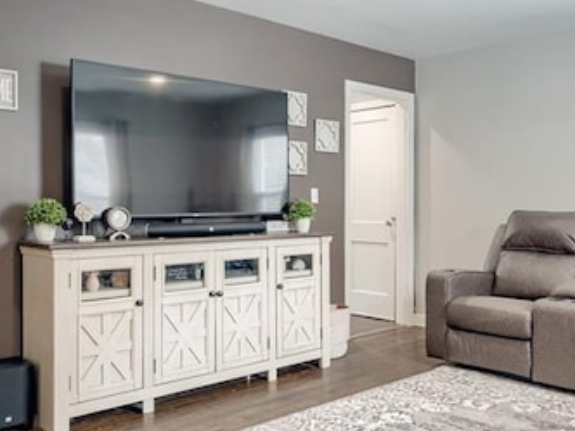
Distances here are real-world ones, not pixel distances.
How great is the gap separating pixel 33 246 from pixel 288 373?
1.82m

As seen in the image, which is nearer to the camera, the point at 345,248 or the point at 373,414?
the point at 373,414

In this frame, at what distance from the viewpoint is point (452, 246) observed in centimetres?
543

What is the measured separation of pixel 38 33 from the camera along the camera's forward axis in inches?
138

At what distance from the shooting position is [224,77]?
434 cm

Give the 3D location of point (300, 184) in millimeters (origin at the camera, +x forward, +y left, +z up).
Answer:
(4796, -107, 237)

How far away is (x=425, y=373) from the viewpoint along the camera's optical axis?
4055 mm

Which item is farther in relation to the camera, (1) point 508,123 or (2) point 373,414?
(1) point 508,123

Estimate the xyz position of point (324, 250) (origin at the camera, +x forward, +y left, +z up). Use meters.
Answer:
(4.31, -0.26, -0.24)

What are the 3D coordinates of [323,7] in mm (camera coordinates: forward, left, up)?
(4261, -248, 1414)

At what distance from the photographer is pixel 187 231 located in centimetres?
388

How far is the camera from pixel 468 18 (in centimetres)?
442

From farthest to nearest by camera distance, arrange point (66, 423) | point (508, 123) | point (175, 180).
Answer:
point (508, 123) → point (175, 180) → point (66, 423)

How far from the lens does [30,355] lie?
10.9 feet

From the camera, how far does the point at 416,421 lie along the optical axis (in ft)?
10.2

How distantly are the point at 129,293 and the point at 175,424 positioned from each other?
28.2 inches

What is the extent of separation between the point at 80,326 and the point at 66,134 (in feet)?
3.65

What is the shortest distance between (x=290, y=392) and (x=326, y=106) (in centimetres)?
231

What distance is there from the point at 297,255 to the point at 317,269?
213mm

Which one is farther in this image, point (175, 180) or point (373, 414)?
point (175, 180)

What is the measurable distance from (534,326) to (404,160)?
2.34 metres

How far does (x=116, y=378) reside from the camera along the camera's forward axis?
331cm

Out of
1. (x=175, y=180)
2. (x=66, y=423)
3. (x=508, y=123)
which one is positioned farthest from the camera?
(x=508, y=123)
